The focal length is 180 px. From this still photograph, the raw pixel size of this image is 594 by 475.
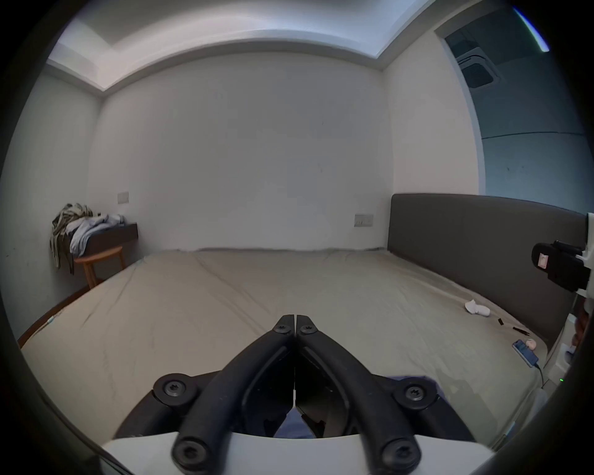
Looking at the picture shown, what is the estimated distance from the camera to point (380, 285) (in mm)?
785

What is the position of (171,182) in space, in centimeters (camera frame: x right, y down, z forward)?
(-101.2, -45.3, 113.3)

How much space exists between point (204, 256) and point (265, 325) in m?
0.840

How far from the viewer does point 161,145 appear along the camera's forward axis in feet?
3.436

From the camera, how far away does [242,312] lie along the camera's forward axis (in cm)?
57.0

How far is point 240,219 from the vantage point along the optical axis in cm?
127.7

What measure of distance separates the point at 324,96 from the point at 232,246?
4.756 ft

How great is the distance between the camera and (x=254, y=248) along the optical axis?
133.7 centimetres

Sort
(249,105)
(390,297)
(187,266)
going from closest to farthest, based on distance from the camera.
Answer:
(390,297) → (187,266) → (249,105)

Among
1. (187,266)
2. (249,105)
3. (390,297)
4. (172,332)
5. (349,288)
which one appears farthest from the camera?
(249,105)

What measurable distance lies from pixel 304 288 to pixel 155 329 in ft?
2.044

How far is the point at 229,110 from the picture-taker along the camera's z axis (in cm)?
108.2

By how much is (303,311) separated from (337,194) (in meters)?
0.994

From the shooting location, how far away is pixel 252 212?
127.8 centimetres

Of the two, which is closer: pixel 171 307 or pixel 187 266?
pixel 171 307

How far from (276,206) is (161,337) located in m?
1.096

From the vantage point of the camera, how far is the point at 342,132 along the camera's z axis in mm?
1228

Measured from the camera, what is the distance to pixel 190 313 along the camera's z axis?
519 millimetres

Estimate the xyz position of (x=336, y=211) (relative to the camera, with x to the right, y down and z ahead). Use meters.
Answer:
(0.305, -0.210, 1.356)

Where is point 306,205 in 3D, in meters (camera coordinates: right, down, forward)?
(0.069, -0.249, 1.318)

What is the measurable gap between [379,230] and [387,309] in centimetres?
98.7

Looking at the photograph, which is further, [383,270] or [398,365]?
[383,270]

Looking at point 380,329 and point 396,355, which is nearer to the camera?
point 396,355
